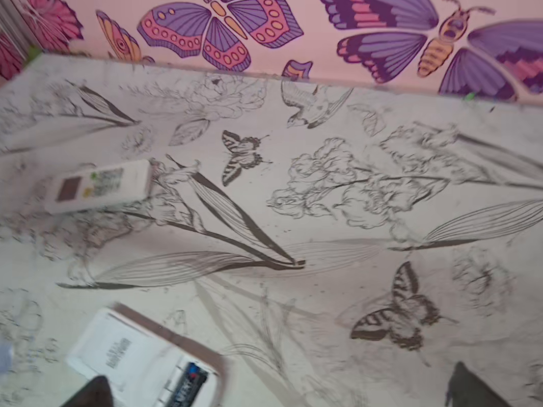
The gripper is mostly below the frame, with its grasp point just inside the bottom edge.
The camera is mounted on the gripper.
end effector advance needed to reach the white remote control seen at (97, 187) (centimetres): 33.4
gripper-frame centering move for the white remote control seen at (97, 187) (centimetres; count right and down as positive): (-22.6, 9.5)
